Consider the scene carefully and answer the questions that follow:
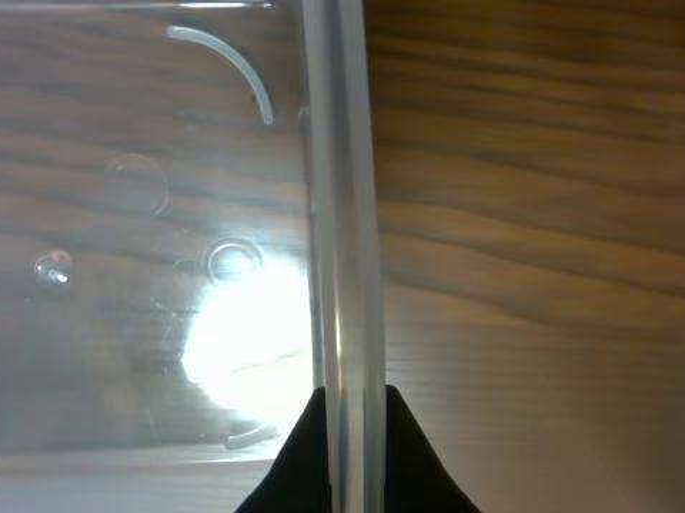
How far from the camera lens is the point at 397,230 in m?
0.15

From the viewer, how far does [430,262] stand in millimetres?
159

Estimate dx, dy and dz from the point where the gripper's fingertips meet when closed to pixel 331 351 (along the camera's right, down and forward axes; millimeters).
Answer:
(-5, 0, 73)

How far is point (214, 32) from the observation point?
0.436ft

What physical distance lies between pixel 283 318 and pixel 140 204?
60mm

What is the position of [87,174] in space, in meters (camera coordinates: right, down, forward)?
(-0.080, -0.026, 0.147)

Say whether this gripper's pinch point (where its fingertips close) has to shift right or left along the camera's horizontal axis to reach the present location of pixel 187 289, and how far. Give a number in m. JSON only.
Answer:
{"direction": "left", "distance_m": 0.054}

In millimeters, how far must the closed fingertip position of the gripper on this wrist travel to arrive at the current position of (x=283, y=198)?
80

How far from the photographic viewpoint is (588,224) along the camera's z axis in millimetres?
155

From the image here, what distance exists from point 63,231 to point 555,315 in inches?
6.78

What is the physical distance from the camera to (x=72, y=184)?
5.83 inches

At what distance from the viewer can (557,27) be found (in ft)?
0.44

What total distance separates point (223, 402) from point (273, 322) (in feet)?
0.12

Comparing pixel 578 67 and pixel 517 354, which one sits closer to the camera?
pixel 578 67

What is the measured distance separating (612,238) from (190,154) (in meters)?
0.14

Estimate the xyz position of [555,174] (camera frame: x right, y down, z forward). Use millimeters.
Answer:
(70, -27, 150)

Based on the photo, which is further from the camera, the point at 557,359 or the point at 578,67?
the point at 557,359

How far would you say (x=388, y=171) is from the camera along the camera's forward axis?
0.489ft

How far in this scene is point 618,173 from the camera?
0.15 metres

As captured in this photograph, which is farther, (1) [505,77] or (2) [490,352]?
(2) [490,352]

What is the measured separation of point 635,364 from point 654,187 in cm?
6.8

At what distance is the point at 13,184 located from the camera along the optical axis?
148mm

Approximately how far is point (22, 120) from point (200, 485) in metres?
0.14

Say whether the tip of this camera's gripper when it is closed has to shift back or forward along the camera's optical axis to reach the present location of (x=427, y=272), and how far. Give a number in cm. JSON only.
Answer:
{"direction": "forward", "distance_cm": 6.5}

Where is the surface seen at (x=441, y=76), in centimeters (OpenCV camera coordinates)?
(3.0, -5.5, 13.9)
